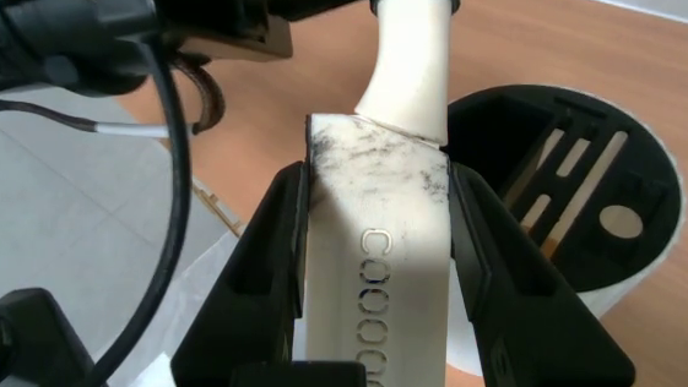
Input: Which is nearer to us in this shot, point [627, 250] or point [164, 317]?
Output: Point [627, 250].
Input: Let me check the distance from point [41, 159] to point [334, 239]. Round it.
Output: ~105 centimeters.
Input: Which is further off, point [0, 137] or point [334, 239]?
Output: Point [0, 137].
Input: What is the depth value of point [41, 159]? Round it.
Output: ~92 centimeters.
